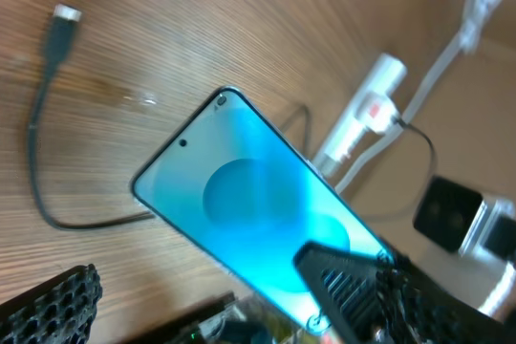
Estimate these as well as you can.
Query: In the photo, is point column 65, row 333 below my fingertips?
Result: yes
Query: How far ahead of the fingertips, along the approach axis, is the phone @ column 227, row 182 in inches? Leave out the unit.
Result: 2.4
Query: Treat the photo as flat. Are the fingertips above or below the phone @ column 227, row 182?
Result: below
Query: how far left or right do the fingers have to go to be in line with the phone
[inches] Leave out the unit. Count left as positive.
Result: 0.3
